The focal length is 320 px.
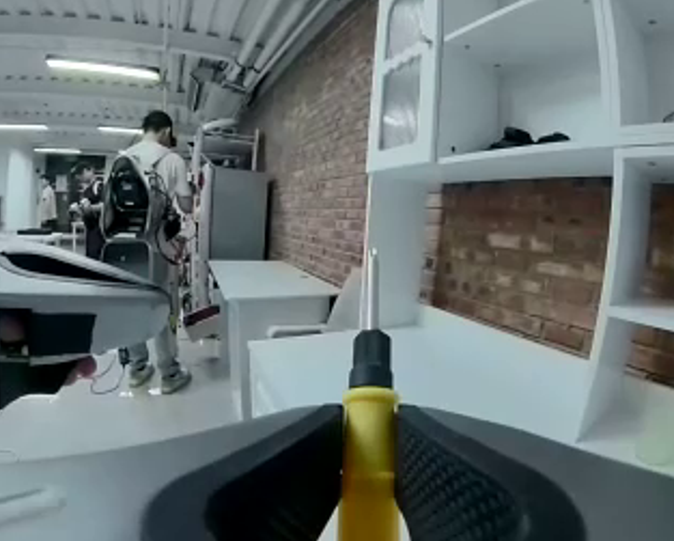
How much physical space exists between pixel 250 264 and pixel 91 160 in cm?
466.7

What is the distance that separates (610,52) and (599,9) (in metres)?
0.091

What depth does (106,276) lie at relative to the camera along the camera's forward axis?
17.3 centimetres

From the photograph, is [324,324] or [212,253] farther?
[212,253]

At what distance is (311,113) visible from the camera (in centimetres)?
228.2

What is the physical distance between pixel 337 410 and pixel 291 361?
0.750 meters

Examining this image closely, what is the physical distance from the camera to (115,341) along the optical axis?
6.51 inches

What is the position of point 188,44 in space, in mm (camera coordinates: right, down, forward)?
(-1619, -2340, 2888)

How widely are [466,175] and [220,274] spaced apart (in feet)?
5.497

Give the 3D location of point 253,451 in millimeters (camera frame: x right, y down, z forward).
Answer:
(-23, 48, 80)

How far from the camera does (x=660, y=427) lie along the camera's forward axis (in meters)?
0.345

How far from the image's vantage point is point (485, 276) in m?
0.988

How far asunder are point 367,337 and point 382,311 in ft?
3.253

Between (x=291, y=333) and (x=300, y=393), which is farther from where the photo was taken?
(x=291, y=333)

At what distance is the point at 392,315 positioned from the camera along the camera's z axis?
1.128 metres

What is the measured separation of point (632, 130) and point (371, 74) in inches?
59.60

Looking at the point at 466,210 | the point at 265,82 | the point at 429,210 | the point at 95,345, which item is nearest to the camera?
the point at 95,345

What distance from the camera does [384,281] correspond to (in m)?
1.092

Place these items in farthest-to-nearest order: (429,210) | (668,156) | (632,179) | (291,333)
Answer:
(291,333) → (429,210) → (632,179) → (668,156)

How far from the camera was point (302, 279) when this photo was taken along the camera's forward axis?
2035mm

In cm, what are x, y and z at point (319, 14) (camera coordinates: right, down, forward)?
(-17.0, -186.1, 200.0)

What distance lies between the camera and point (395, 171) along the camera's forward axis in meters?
0.920

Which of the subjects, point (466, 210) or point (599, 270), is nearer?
point (599, 270)
